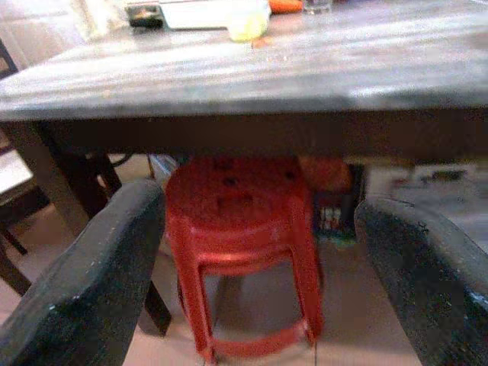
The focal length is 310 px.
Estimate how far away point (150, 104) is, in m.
0.33
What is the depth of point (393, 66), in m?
0.32
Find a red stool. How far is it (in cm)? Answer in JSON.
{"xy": [244, 229], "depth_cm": 53.8}
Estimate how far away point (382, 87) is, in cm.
27.9
